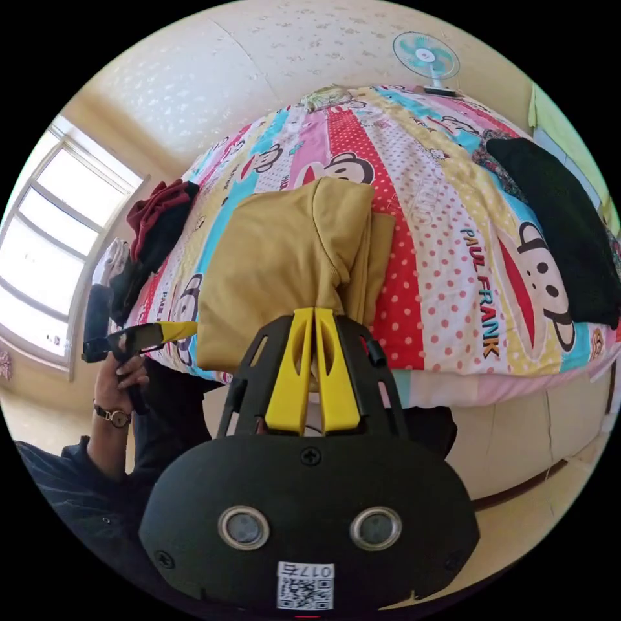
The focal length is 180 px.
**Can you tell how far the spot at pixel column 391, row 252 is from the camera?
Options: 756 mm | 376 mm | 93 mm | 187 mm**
187 mm

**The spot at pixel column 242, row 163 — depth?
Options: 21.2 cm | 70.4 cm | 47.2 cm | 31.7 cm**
47.2 cm

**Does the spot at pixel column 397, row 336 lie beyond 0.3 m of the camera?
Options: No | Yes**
No

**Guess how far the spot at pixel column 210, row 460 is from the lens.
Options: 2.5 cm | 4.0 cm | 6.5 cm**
4.0 cm

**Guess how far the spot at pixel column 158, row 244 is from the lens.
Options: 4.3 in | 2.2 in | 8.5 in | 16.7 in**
16.7 in

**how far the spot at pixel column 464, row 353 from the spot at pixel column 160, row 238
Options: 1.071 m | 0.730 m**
0.730 m

